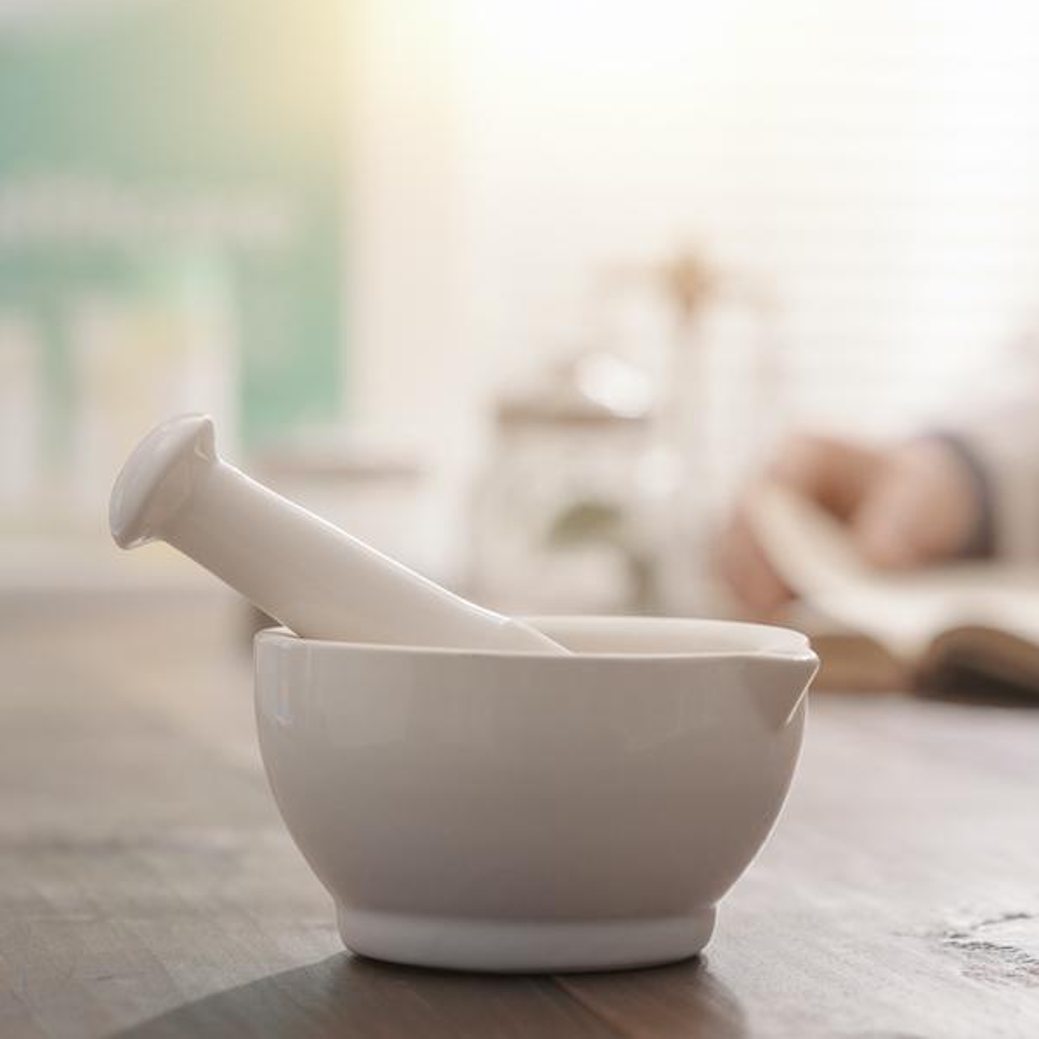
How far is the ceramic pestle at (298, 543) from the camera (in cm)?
96.4
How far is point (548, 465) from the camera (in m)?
2.326
